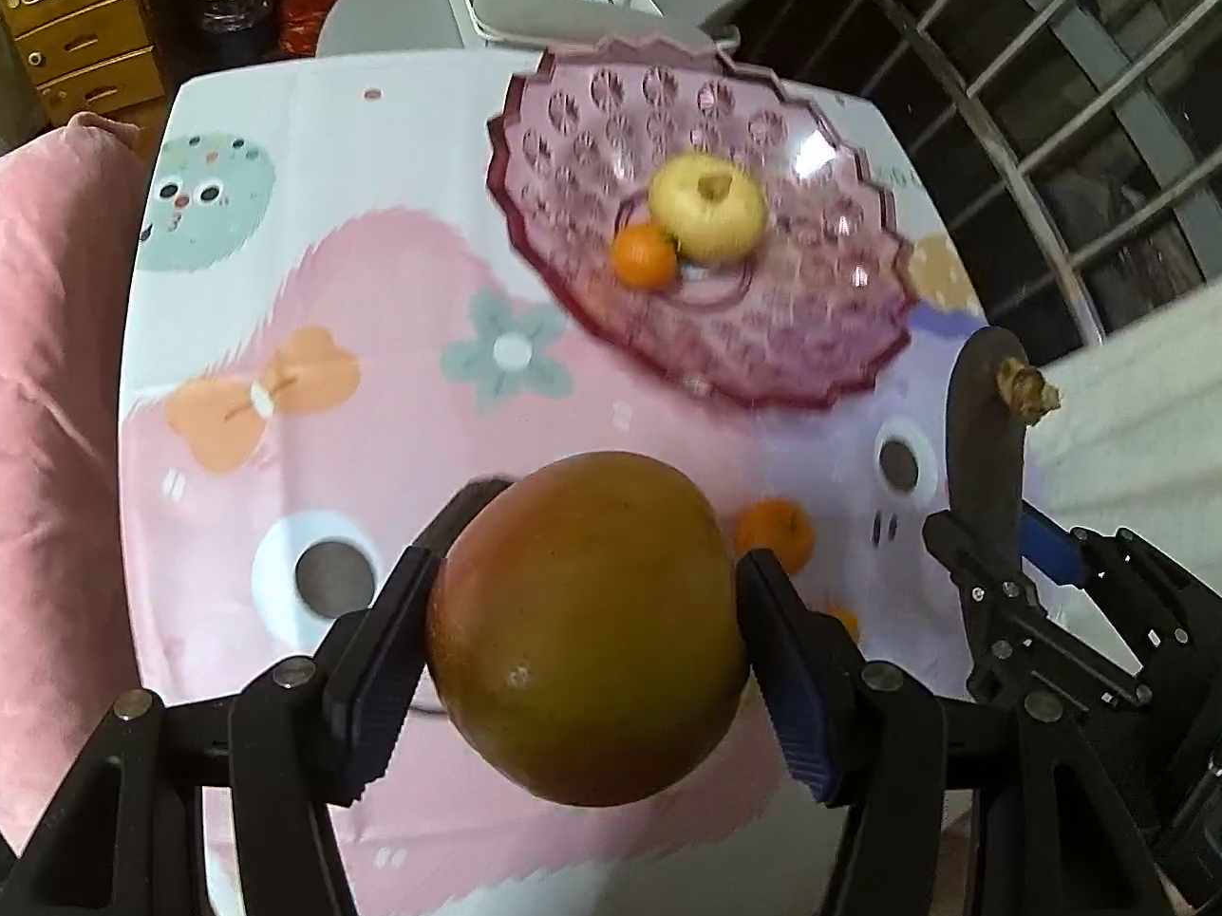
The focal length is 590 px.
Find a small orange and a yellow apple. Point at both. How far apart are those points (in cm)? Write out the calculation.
Small orange: pixel (644, 258), depth ≈ 31.9 cm
Yellow apple: pixel (708, 208), depth ≈ 31.6 cm
Gap across the image ≈ 4.9 cm
Depth gap = 31.9 - 31.6 = 0.3 cm
Total distance = √(gap across the image² + depth gap²) = √(4.9² + 0.3²) = 4.9 cm
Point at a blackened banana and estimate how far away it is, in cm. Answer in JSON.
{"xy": [984, 434], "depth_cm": 15.4}
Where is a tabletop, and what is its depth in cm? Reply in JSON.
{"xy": [395, 301], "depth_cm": 30.9}
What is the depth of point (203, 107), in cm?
31.7
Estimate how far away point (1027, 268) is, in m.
0.49
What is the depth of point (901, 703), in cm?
6.6
